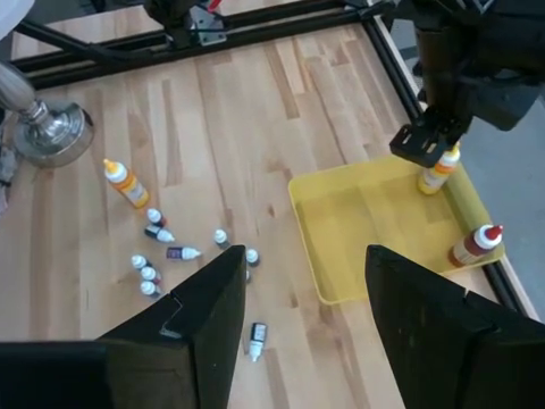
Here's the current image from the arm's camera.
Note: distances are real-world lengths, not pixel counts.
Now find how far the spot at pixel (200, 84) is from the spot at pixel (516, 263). It's about 1325 mm.
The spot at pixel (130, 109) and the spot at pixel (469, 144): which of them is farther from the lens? The spot at pixel (469, 144) is farther.
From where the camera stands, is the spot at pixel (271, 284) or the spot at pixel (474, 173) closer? The closer one is the spot at pixel (271, 284).
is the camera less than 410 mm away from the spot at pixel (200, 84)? nope
